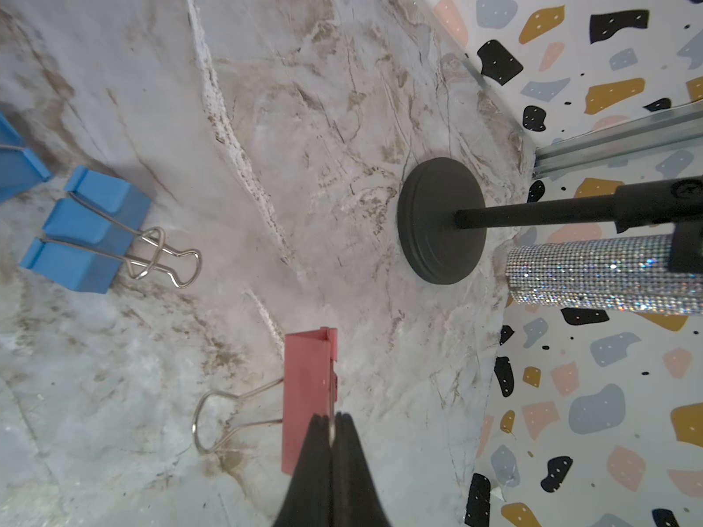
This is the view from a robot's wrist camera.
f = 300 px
Euclidean the point at (649,139)–the black round-based stand seen at (441,219)	29.5 cm
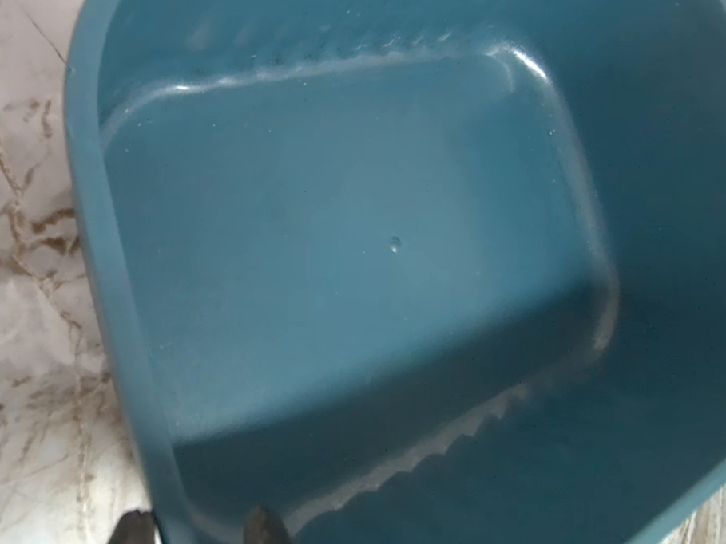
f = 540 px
Euclidean the point at (277,43)–the dark teal storage box seen at (357,232)	6.8 cm
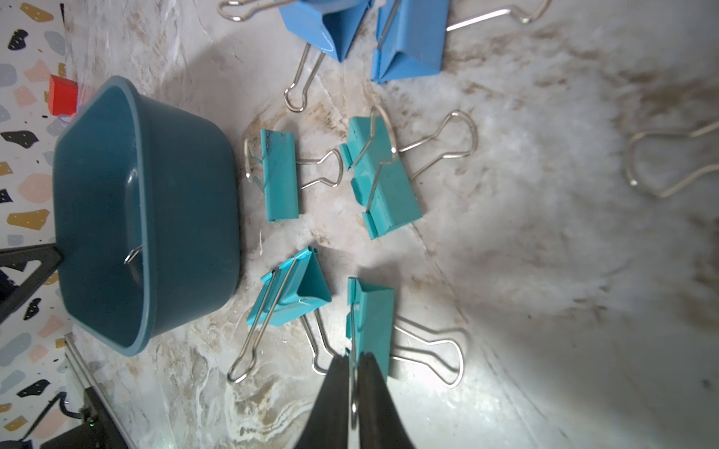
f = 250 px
Euclidean the point at (362,229)–the teal clip seen at (373,322)	4.5 cm
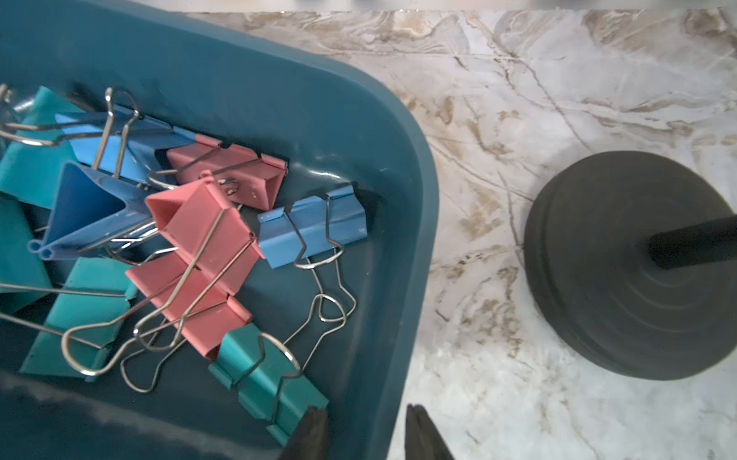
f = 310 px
Euclidean the teal clip seen at (266,381)–the point at (294,38)	18.5 cm
